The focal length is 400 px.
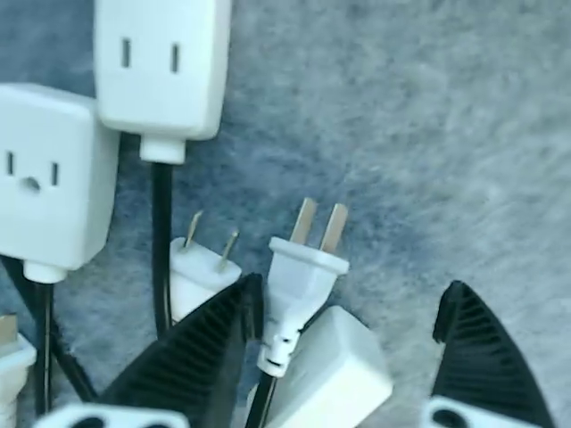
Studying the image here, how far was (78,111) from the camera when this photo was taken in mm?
101

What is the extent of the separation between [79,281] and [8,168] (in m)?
0.045

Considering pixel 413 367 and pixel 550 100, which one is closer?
pixel 550 100

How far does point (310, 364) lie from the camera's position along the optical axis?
0.117 m

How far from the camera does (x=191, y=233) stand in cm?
13.0

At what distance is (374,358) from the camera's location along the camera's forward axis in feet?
0.382

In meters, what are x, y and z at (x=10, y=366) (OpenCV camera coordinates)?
(-0.092, 0.049, 0.129)

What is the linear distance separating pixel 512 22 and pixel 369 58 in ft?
0.135

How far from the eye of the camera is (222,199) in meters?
0.129

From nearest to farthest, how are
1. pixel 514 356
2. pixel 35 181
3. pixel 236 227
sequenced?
1. pixel 514 356
2. pixel 35 181
3. pixel 236 227

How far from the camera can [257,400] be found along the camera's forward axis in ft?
0.381

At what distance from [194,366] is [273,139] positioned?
0.069 metres

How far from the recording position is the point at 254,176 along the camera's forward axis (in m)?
0.127

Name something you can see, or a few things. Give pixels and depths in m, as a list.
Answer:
- plug (301, 268): 0.113 m

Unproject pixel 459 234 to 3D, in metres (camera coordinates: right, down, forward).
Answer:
(0.052, 0.006, 0.128)

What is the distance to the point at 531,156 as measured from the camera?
123 millimetres

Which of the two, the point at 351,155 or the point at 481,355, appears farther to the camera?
the point at 351,155

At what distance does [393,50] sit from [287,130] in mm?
38
